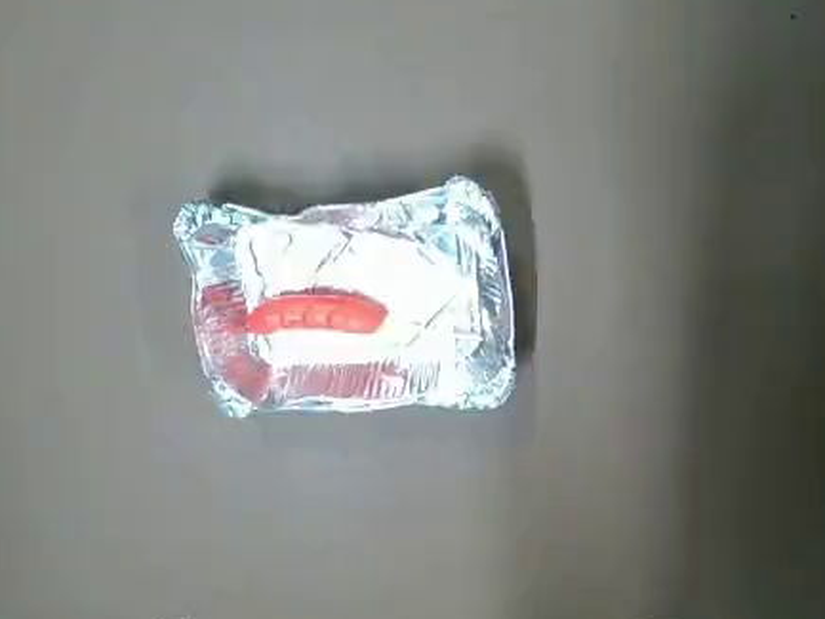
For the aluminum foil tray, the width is 141 millimeters.
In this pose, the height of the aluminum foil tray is 47 millimeters.
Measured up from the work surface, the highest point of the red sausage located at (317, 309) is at 22 millimeters.
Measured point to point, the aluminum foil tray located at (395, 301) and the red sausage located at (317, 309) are 57 millimeters apart.
